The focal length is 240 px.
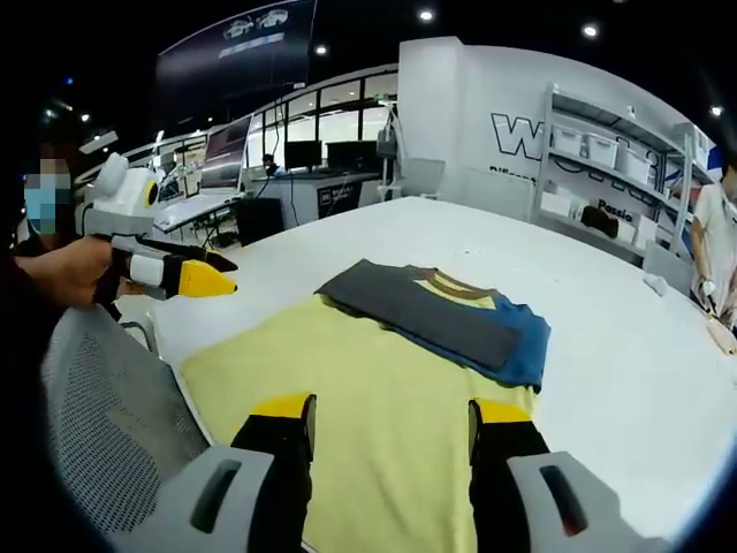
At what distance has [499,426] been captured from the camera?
73mm

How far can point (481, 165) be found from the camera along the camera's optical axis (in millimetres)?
2241

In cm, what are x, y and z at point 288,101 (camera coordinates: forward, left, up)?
(359.9, 189.3, 379.2)

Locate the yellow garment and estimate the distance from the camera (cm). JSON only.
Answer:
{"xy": [380, 380], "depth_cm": 24.2}

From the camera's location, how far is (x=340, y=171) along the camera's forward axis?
240.5 cm

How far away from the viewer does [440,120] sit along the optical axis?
79.39 inches

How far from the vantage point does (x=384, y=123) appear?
3.009 m

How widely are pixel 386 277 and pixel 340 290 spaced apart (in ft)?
0.302

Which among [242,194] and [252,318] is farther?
[242,194]

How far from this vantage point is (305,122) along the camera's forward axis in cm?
366.7

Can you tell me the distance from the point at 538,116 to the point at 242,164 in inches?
105.79

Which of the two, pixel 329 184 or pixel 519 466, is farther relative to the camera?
pixel 329 184

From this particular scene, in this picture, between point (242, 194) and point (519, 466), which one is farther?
point (242, 194)

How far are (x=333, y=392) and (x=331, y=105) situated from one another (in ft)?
14.871

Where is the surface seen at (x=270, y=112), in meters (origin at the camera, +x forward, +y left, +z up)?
(3.937, 2.480, 3.918)

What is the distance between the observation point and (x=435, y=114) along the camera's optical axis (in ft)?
6.596

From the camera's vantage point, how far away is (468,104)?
6.461ft

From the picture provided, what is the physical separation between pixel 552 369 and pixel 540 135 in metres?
2.643
